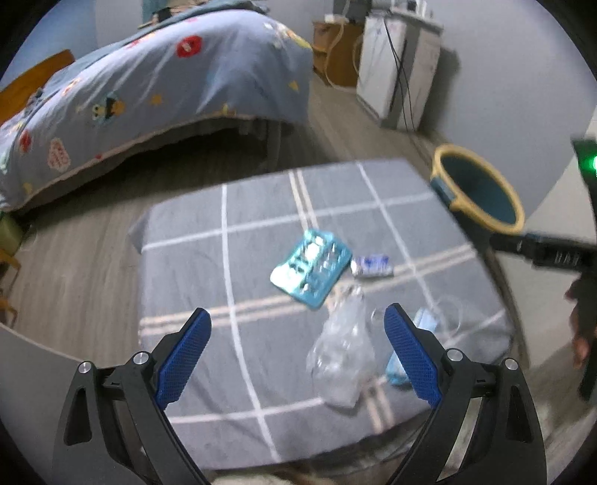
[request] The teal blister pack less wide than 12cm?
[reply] Yes.
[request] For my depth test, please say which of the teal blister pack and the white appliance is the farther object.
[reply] It would be the white appliance.
